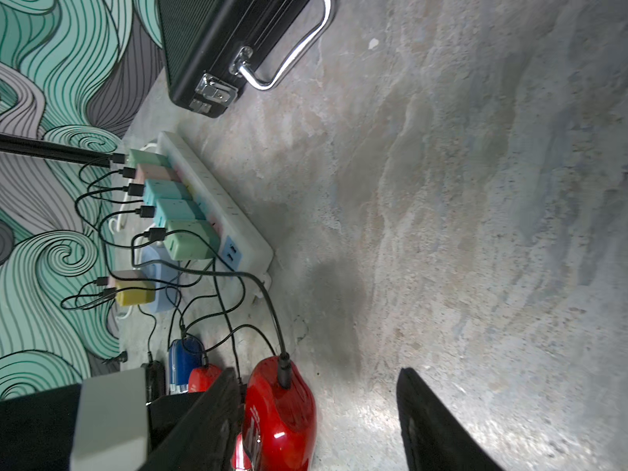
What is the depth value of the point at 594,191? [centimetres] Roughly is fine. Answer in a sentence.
The point at 594,191 sits 13 cm from the camera.
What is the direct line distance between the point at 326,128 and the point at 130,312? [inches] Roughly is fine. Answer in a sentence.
The point at 326,128 and the point at 130,312 sit about 24 in from each other.
